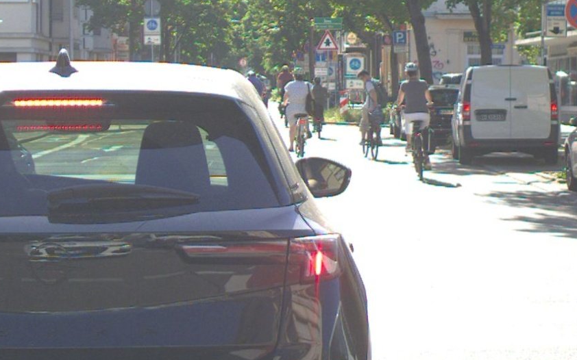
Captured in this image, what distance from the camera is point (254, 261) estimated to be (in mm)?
6310

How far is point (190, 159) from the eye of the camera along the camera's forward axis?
6.42 metres

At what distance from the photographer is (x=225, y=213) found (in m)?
6.52

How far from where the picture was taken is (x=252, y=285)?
6275 millimetres

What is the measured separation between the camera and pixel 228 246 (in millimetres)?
6201

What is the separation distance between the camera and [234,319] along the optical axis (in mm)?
6240
